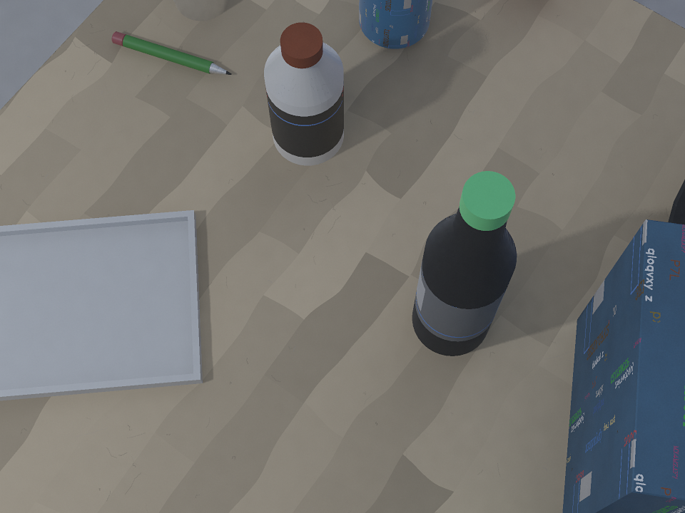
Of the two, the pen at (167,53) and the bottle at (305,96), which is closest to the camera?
The bottle

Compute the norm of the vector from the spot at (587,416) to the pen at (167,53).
45.5 cm

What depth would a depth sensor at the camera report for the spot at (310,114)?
76.9 cm

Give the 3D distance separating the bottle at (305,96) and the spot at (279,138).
7.9 cm

